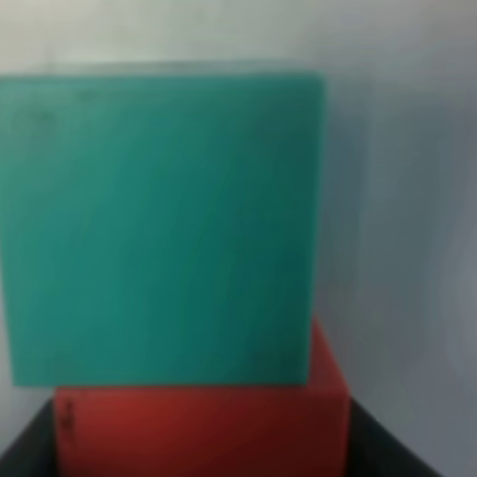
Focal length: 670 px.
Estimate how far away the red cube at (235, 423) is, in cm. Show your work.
True span ≈ 4.1 cm
Opposite edges: (56, 423), (348, 423)
Span in pixels = 348 - 56 = 292 px
Depth = focal length * true span / span in pixels = 670 * 4.1 / 292 = 9.4 cm
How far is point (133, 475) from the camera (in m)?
0.097
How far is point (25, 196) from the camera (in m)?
0.081
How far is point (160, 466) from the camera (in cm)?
9.6
